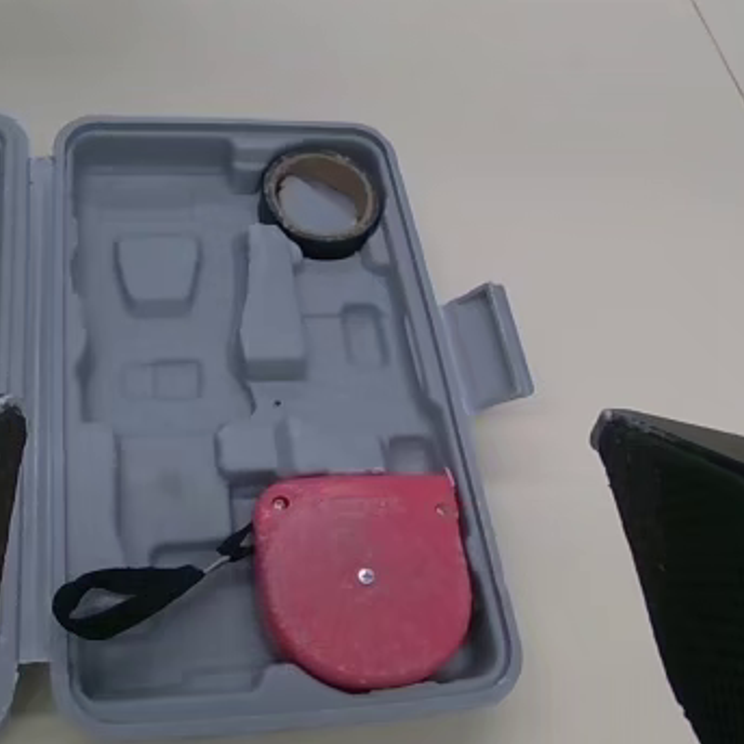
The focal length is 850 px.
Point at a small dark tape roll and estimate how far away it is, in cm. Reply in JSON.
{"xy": [340, 174], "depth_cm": 30.3}
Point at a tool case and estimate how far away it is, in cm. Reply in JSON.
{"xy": [191, 364], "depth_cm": 26.2}
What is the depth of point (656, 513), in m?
0.089
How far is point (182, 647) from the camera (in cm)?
21.9
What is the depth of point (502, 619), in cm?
22.5
